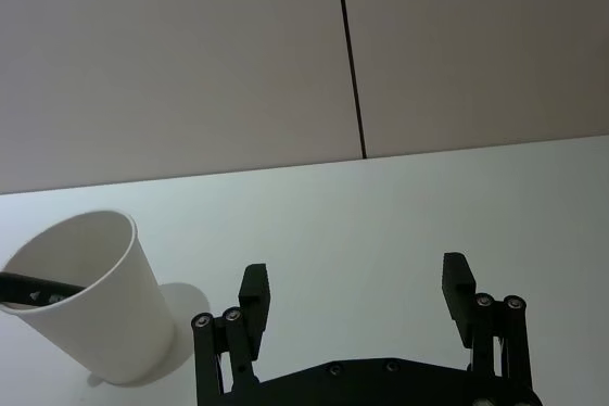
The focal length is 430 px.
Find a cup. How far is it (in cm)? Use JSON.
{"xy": [114, 327], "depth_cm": 29.8}
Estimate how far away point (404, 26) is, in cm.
45.4
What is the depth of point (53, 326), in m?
0.272
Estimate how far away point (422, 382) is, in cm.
10.3
